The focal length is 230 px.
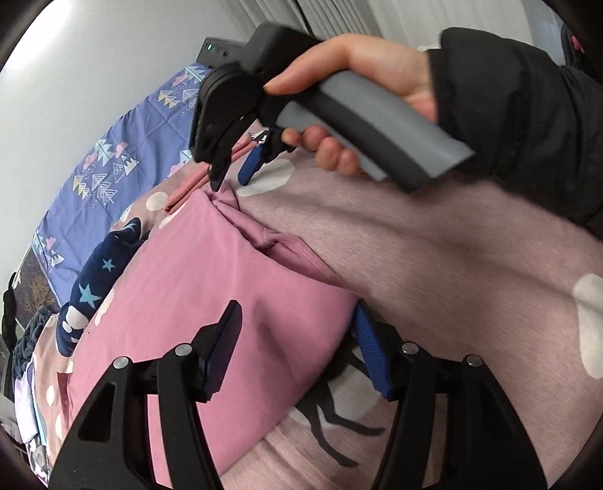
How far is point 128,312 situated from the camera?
20.6cm

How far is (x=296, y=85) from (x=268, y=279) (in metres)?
0.118

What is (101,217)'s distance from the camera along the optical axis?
73.9cm

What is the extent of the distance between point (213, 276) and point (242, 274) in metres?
0.036

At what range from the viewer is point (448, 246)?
111 millimetres

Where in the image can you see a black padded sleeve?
[520, 113]

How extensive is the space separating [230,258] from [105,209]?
99.5 cm

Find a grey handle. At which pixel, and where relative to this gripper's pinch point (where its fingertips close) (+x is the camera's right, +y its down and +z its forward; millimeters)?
[381,128], offset (42, -94, -29)

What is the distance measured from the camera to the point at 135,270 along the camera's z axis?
260mm

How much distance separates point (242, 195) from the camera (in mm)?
226

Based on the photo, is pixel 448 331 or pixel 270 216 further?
pixel 270 216

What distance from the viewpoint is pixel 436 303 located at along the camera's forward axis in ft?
0.324

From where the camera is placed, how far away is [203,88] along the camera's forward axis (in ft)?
0.373

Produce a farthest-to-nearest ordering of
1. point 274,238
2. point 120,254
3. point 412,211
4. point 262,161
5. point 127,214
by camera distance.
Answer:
1. point 127,214
2. point 120,254
3. point 262,161
4. point 274,238
5. point 412,211

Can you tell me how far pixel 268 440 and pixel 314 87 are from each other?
20.1 cm

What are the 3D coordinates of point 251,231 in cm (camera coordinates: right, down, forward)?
(-3.5, -1.0, 17.3)

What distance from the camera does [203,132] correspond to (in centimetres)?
14.0

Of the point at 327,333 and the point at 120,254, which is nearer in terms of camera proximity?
the point at 327,333

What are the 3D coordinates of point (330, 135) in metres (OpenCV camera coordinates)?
(0.019, -0.066, 0.130)
